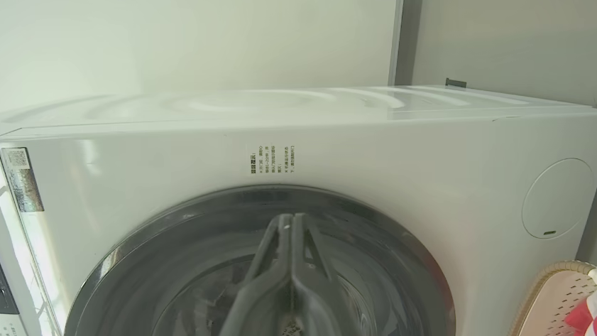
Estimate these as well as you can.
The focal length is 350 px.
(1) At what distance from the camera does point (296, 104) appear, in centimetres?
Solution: 54.5 cm.
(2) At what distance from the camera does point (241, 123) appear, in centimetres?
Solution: 38.8 cm.
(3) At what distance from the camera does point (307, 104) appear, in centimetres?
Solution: 54.3 cm.
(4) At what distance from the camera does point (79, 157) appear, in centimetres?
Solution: 36.0 cm.
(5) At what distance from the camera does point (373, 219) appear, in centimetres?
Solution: 39.1 cm.
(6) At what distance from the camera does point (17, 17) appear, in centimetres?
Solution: 84.5 cm.
